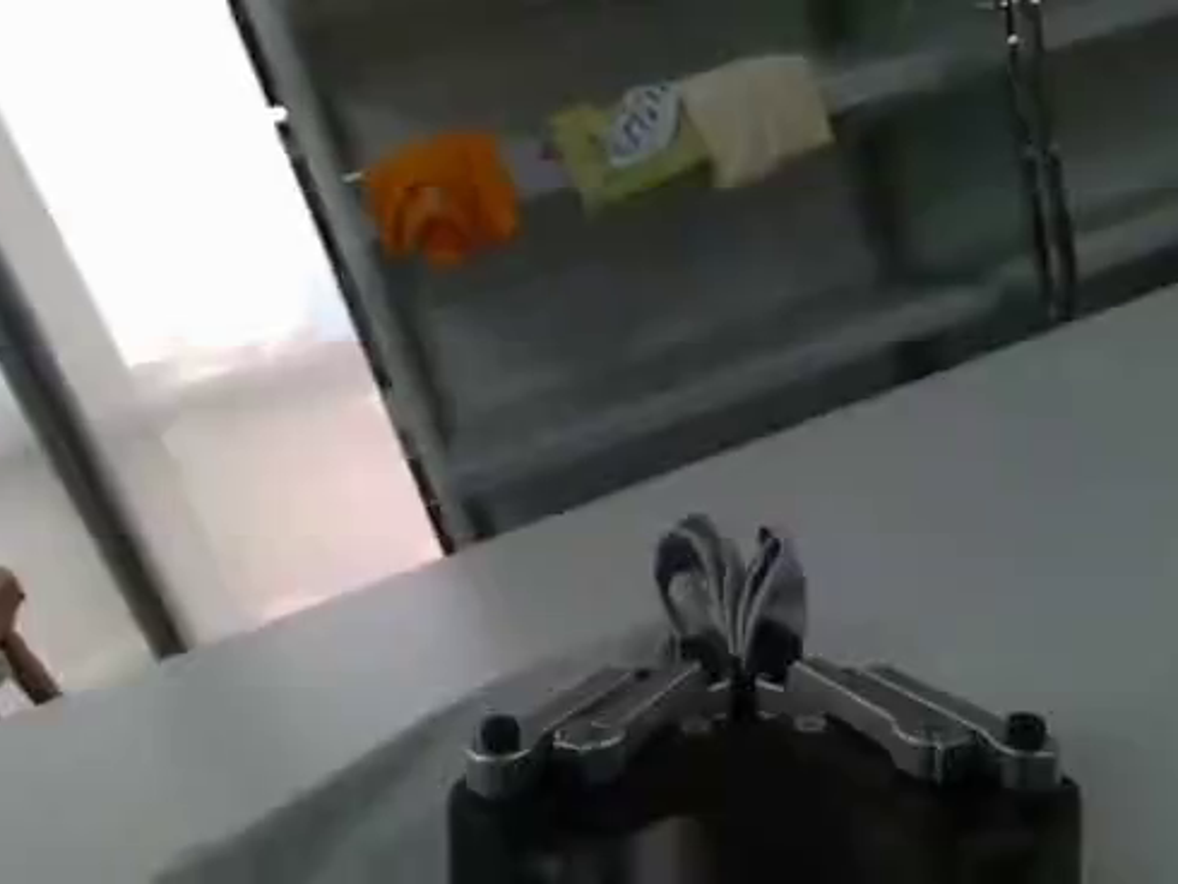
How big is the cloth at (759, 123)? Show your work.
Actual span ≈ 15.9 cm
Endpoints: (739, 60), (775, 169)
Apparent span = √((775 - 739)² + (169 - 60)²) = 115 px
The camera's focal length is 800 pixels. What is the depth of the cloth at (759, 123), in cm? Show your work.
Depth = focal length · actual span / apparent span = 800 · 15.9 / 115 = 110.6 cm
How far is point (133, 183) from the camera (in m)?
1.443
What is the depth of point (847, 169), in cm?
154.9
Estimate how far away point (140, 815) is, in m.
0.377
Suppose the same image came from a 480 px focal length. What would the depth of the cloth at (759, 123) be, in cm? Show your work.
Depth = focal length · actual span / apparent span = 480 · 15.9 / 115 = 66.4 cm
